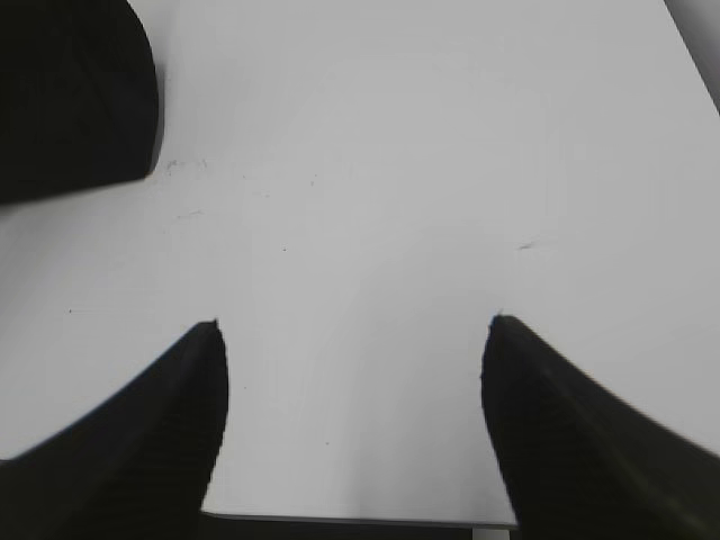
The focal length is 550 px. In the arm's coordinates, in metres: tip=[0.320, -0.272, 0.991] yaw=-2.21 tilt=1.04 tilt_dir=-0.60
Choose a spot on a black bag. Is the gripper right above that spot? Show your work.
Black bag: pixel (68, 95)
Spot straight below the gripper: (378, 531)
Gap right in the picture ≈ -0.206 m
Gap up in the picture ≈ 0.267 m
Picture right, in the arm's axes = (cos(yaw), sin(yaw)) = (cos(-2.21), sin(-2.21)) = (-0.597, -0.803)
Picture up, in the arm's axes = (-sin(yaw), cos(yaw)) = (0.803, -0.597)
Move = gap right × picture right + gap up × picture up = -0.206 × (-0.597, -0.803) + 0.267 × (0.803, -0.597) = (0.337, 0.006) m
Goal = tip + move = (0.320, -0.272) + (0.337, 0.006) = (0.657, -0.266) m
Distance to move = √(0.337² + 0.006²) = 0.337 m
Lined up (within 0.02 m)? 0.337 ≥ 0.02, so no
